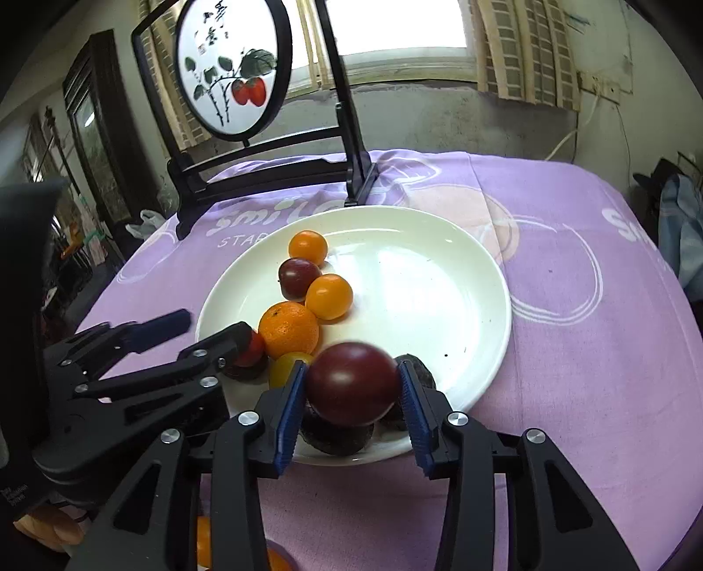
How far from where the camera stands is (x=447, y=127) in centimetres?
75.6

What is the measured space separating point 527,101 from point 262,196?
0.713 m

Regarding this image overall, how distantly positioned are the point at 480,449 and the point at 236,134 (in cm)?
45.8

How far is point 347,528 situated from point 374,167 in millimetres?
443

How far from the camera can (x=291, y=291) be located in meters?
0.223

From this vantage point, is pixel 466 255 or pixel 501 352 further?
pixel 466 255

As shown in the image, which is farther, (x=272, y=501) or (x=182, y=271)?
(x=182, y=271)

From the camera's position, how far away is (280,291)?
0.256 meters

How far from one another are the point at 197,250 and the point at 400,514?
0.405 meters

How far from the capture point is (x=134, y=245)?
1.268m

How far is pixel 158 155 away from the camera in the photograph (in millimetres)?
1047

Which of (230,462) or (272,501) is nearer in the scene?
(230,462)

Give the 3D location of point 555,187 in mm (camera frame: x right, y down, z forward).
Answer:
(293, -162, 285)

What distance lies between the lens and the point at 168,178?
115.5cm

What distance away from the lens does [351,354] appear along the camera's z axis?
10.4cm

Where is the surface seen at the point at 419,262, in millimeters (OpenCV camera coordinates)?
(62, -34, 243)

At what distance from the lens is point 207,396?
8.6 centimetres
